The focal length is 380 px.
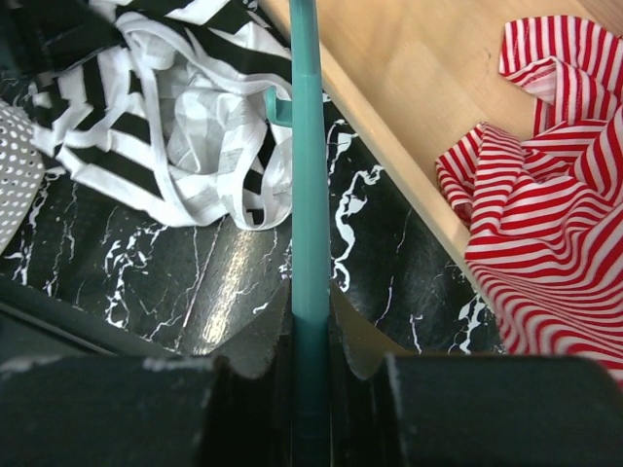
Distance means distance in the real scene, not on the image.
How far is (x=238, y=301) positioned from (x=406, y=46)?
28.9cm

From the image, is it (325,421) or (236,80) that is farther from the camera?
(236,80)

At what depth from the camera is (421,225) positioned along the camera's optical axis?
1.147ft

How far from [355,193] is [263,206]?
0.287 feet

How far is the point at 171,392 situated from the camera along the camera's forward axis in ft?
0.106

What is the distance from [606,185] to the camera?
0.238 metres

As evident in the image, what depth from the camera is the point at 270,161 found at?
34.4cm

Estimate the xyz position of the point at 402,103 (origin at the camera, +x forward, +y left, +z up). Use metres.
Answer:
(0.350, -0.080, 0.123)

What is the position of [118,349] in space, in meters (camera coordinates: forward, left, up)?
(0.397, 0.207, -0.118)

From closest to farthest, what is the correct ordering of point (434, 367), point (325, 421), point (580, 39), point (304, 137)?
point (434, 367), point (325, 421), point (304, 137), point (580, 39)

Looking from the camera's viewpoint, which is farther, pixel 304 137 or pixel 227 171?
pixel 227 171

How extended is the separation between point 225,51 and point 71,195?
0.241 meters

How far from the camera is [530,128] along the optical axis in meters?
0.330

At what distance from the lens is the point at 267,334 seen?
0.293 ft

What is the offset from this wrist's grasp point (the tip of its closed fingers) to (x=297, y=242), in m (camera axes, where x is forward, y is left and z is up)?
(-0.042, 0.003, 0.018)

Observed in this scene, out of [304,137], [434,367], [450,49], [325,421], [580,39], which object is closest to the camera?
[434,367]

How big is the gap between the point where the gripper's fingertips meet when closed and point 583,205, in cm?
19.2

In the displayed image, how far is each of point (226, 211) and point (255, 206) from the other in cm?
3.0

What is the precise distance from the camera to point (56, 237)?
41.0 centimetres

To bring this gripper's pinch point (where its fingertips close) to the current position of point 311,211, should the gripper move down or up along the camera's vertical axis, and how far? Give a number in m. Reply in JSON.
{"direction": "up", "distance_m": 0.027}

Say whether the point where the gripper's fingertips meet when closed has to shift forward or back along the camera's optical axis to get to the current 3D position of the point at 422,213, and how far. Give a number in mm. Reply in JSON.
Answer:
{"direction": "forward", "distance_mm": 186}

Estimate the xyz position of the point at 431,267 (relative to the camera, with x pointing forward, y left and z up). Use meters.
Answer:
(0.347, -0.106, -0.027)

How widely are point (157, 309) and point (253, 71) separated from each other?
0.821 ft

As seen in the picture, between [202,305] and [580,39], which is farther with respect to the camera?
[202,305]

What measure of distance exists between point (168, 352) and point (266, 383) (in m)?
0.367

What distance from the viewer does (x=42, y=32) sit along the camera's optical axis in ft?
0.839

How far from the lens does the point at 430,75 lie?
34.7 centimetres
